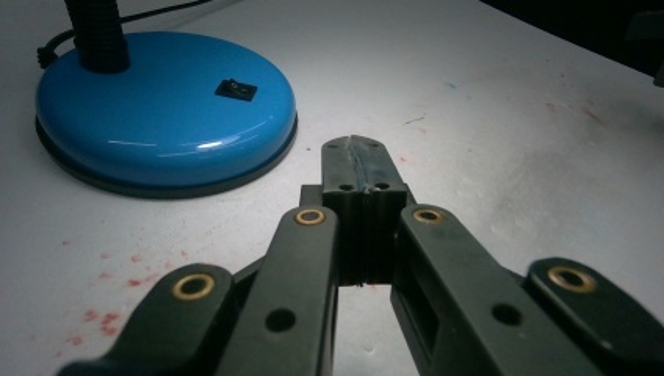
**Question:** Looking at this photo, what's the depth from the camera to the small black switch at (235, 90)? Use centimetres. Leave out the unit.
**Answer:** 19.9

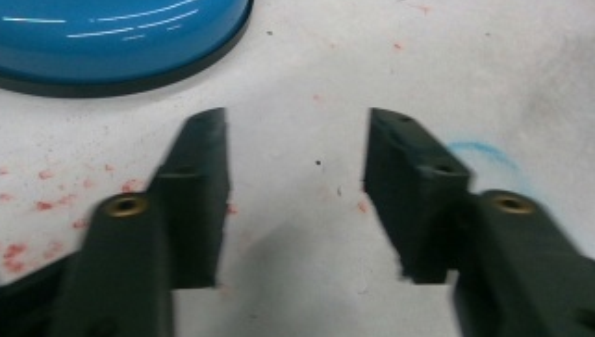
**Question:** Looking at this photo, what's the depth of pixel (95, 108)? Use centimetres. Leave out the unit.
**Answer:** 14.3

